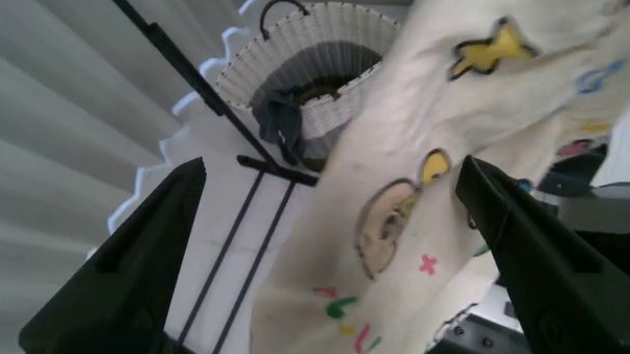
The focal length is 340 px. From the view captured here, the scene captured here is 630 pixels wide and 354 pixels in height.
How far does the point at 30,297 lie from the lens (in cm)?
117.8

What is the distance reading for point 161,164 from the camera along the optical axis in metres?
1.452

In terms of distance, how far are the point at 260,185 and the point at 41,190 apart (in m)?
0.749

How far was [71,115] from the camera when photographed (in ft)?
3.601

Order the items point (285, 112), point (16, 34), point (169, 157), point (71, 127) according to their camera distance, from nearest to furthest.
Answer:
point (285, 112), point (16, 34), point (71, 127), point (169, 157)

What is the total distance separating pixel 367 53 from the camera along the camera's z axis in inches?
40.74

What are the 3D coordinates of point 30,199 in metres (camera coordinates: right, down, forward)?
(-0.950, 0.077, 1.086)

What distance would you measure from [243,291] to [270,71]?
744 millimetres

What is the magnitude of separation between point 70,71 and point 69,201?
0.471 meters

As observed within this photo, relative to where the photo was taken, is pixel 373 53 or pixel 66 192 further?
pixel 66 192

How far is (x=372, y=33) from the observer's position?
3.117 ft

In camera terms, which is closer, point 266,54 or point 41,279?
point 266,54

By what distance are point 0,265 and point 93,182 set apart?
377 millimetres

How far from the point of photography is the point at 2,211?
100.8cm

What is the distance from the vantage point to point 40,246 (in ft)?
3.796

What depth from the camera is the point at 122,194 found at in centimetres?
137.8

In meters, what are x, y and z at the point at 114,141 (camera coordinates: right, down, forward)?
(-0.768, -0.136, 1.262)

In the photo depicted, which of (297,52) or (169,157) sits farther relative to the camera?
(169,157)

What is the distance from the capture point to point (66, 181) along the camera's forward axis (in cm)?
116.4

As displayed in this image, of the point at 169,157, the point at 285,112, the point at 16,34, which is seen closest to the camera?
the point at 285,112

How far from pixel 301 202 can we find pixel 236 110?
0.446m

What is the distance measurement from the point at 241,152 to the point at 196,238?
1.255 feet

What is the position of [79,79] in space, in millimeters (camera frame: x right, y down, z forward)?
(-784, -325, 1091)
